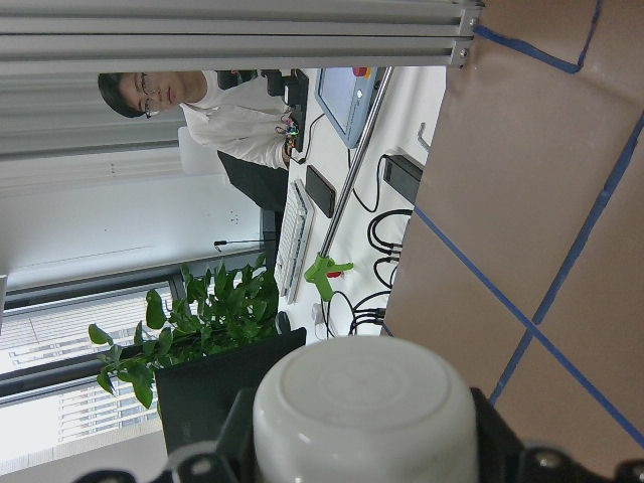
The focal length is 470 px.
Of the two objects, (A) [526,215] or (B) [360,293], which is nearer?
(A) [526,215]

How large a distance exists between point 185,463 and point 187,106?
152.9 centimetres

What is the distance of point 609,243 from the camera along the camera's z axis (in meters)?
0.401

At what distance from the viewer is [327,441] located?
4.03 inches

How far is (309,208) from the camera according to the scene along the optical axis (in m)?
1.227

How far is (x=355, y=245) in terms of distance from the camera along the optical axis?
102.5 cm

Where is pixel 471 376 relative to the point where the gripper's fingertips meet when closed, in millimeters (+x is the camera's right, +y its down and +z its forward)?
(180, 118, 448)

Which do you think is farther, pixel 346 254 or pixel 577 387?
pixel 346 254

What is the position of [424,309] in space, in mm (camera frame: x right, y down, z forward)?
(146, 99, 684)

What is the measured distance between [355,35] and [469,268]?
0.304 meters

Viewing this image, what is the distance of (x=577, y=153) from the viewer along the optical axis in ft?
1.364

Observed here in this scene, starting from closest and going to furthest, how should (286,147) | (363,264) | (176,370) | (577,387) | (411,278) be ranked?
(577,387)
(411,278)
(176,370)
(363,264)
(286,147)

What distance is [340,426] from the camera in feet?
0.346

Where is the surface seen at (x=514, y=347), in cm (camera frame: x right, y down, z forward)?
(21.4, 11.9, 52.6)

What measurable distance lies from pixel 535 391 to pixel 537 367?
0.099 ft

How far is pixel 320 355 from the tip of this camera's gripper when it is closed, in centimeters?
3.9

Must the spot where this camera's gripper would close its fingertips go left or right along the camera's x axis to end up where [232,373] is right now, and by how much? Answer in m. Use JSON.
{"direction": "left", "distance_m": 0.201}

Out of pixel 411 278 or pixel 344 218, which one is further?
pixel 344 218

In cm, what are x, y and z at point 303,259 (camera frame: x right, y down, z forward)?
(-6.1, 5.1, 136.6)

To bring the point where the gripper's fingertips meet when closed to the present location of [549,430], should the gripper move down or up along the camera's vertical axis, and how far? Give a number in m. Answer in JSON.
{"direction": "down", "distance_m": 0.144}

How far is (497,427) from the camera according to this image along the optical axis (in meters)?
0.125

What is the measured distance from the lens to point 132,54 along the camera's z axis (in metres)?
0.384

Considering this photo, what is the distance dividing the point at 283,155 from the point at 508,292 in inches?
47.62

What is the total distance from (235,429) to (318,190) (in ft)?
3.398

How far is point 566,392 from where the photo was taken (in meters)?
0.471

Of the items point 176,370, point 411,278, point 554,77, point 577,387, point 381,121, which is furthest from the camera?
point 176,370

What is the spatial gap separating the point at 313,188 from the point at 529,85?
76.4cm
